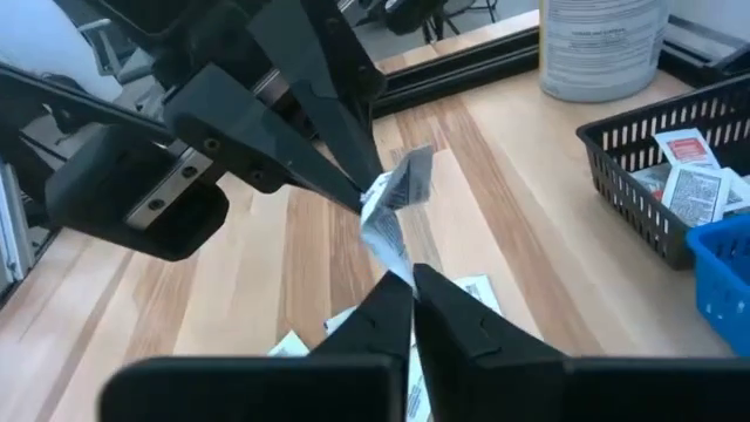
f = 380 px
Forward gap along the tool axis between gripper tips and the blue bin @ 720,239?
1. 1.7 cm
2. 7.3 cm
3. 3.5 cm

2.

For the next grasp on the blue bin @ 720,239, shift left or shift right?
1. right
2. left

1.

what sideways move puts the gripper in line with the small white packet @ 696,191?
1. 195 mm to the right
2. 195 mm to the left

1.

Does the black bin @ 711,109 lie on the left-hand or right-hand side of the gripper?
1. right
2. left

1.

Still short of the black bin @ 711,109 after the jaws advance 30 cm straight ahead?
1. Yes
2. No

2.

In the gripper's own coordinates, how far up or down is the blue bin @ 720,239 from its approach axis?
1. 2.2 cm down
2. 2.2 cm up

1.

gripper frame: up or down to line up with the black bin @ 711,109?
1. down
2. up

2.

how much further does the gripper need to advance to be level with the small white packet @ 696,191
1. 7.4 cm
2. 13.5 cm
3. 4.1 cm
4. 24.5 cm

2.

